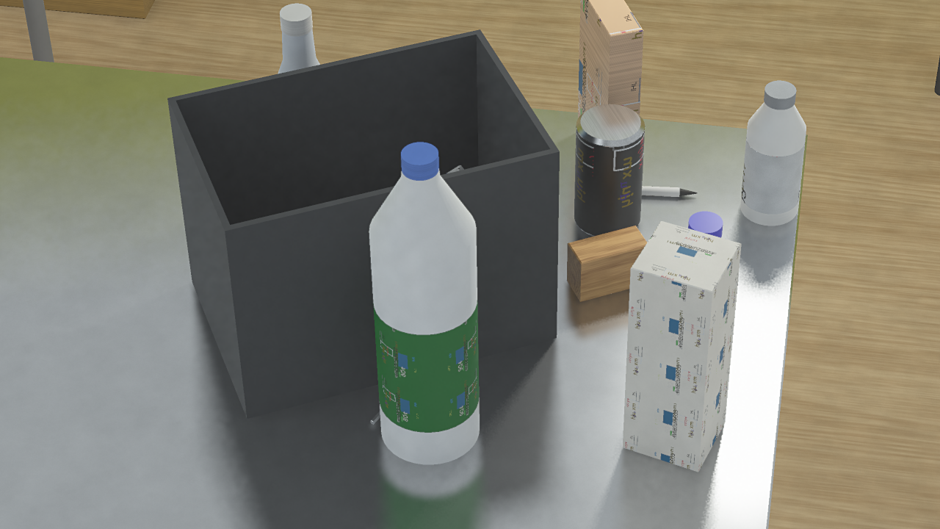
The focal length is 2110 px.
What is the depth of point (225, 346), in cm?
192.3
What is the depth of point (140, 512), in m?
1.818
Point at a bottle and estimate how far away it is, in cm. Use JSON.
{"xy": [426, 314], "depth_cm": 174.0}
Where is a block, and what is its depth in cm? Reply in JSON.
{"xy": [603, 262], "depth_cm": 199.1}
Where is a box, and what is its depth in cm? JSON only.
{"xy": [679, 344], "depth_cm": 175.8}
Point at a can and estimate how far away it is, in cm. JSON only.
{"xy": [608, 169], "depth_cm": 202.3}
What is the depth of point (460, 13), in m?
3.489
